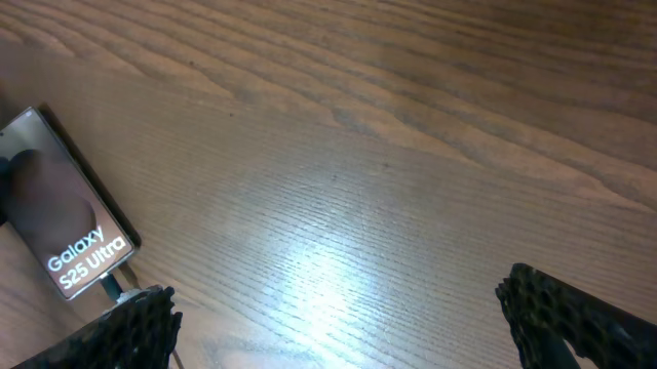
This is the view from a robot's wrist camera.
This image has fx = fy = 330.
Q: Does the end effector need a leftward or rightward shift to align with the phone?
A: left
Q: how far forward along the tool axis is the phone relative to the finger tips
A: Approx. 193 millimetres.
